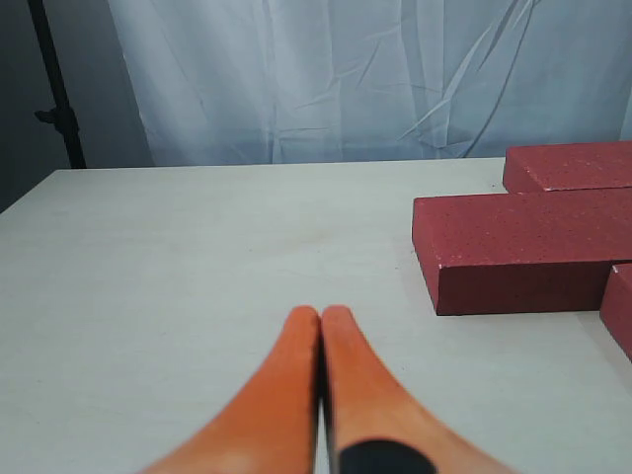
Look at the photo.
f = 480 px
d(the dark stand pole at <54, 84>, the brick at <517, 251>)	656mm
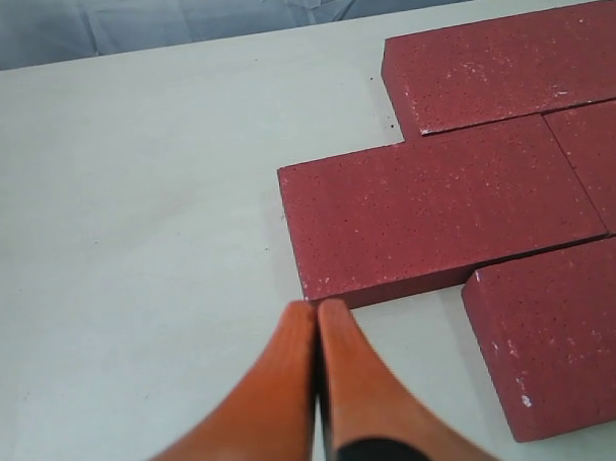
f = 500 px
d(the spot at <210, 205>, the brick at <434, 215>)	202mm
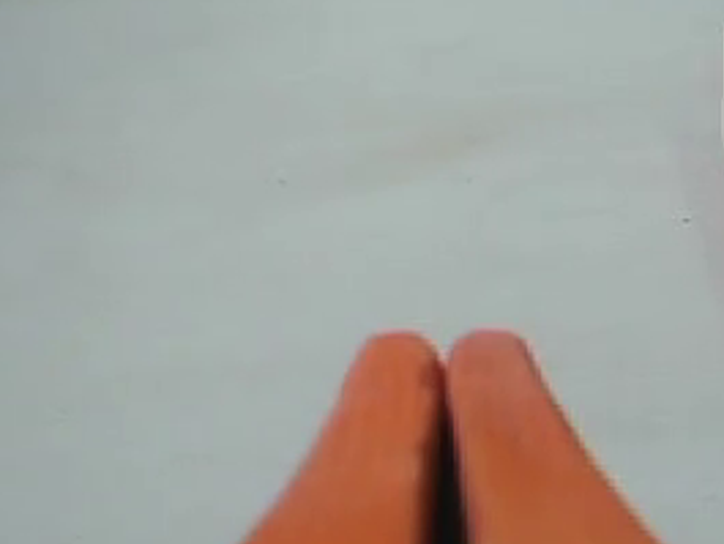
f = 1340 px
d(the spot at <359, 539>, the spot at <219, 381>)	341mm
